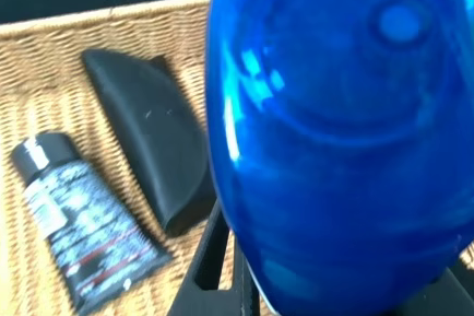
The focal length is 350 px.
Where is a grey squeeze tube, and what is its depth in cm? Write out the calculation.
Position in the image: (93, 230)
Opposite edges: (24, 140), (128, 290)
Size in the image = sqrt((128 - 24)**2 + (290 - 140)**2) = 183 px
Physical size ~ 13.4 cm
Depth = focal length * physical size / size in the image = 350 * 13.4 / 183 = 25.6 cm
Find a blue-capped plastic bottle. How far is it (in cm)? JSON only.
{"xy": [355, 159], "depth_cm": 5.1}
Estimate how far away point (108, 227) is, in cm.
25.8
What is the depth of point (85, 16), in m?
0.289
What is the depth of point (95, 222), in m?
0.256
